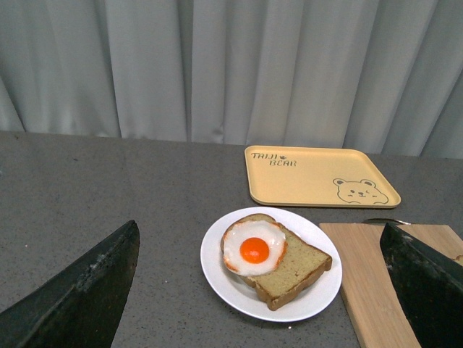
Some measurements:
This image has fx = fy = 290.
Prompt: How far left/right must the TCP travel to sit in line with the plate at column 231, row 286?
Response: Just about 9 millimeters left.

Prompt: Along the line the hand is pointing, how far ahead of the fingertips does the plate at column 231, row 286 lie?
Response: About 174 millimeters, forward only.

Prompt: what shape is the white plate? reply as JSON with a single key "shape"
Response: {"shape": "round"}

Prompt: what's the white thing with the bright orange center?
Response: a fried egg

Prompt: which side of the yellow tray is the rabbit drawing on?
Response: it's a bear, on the right side

